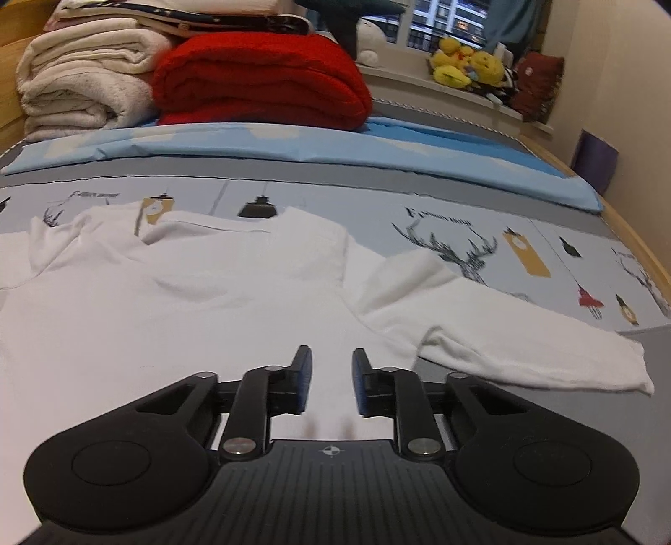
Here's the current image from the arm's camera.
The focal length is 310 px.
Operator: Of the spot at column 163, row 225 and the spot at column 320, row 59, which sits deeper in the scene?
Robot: Looks like the spot at column 320, row 59.
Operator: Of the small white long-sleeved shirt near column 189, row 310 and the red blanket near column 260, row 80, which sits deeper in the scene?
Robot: Looks like the red blanket.
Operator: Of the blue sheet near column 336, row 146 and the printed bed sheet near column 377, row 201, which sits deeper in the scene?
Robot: Looks like the blue sheet.
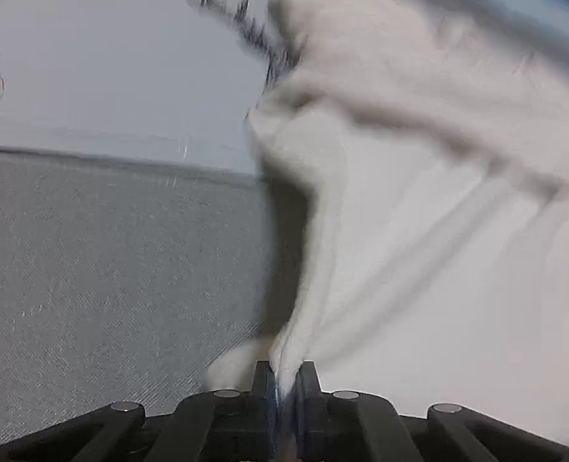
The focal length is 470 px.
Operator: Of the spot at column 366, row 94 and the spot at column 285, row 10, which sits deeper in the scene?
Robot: Looks like the spot at column 285, row 10.
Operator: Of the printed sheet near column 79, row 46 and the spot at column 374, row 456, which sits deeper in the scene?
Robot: Looks like the printed sheet near column 79, row 46.
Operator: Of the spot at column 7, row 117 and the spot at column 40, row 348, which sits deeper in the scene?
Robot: Looks like the spot at column 7, row 117.
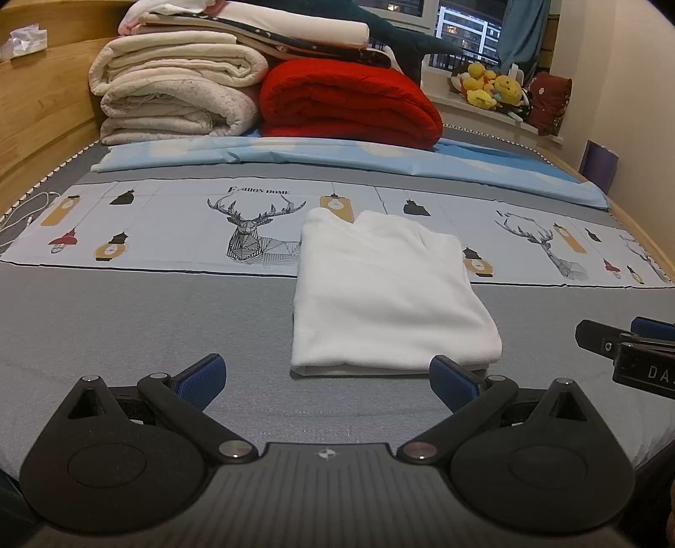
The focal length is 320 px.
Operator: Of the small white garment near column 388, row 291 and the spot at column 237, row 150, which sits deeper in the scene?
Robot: Looks like the spot at column 237, row 150.
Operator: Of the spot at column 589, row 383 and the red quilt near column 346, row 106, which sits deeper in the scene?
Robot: Looks like the red quilt near column 346, row 106.
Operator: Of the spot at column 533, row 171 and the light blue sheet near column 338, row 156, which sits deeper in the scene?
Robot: Looks like the spot at column 533, row 171.
